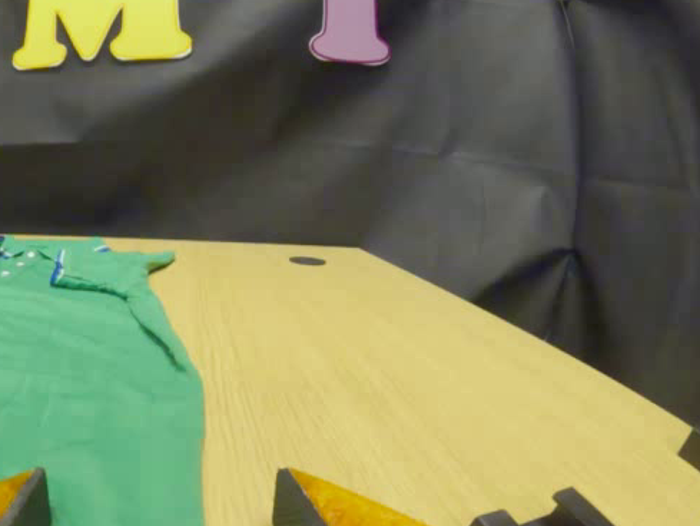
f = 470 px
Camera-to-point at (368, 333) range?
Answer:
40.9cm.
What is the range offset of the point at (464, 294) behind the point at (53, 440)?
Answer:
65.3cm.
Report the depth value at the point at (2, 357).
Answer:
23.9cm.
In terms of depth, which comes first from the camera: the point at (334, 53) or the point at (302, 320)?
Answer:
The point at (302, 320).
